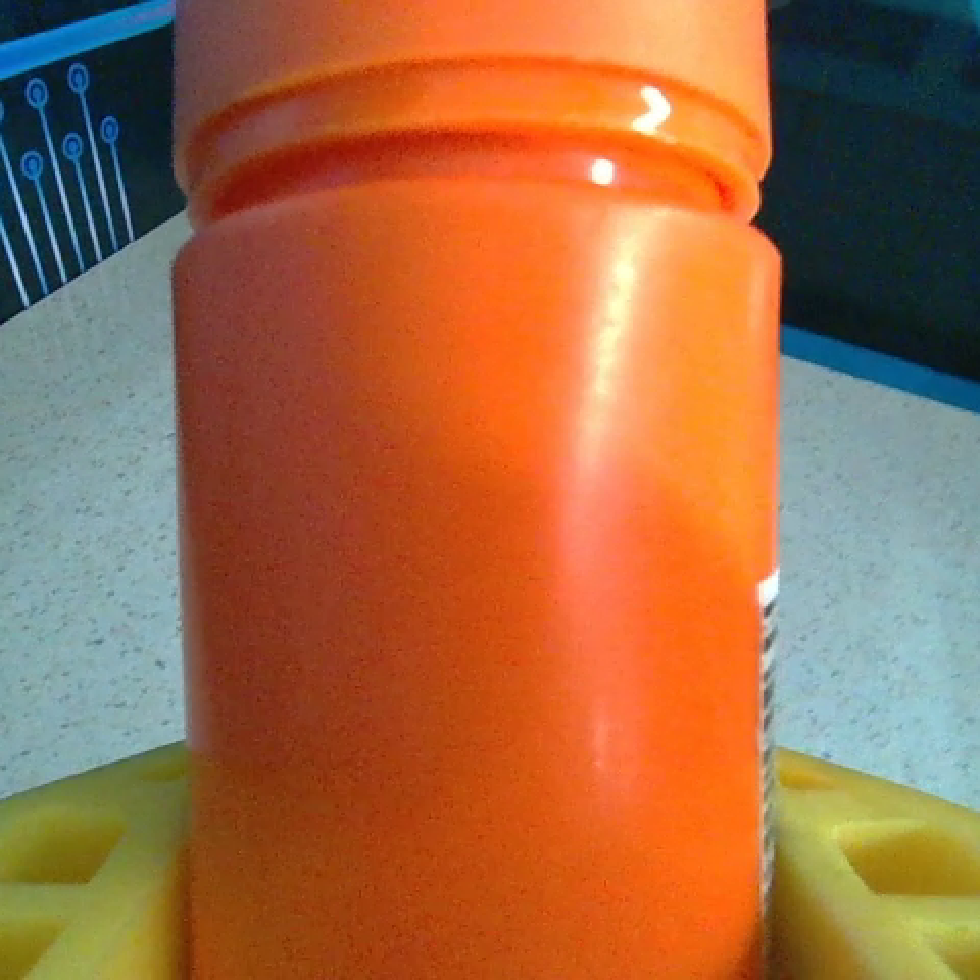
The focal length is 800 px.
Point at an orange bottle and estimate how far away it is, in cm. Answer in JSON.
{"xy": [476, 280], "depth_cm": 4.7}
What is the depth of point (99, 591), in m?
0.385
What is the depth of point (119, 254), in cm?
60.5
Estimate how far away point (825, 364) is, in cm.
62.1
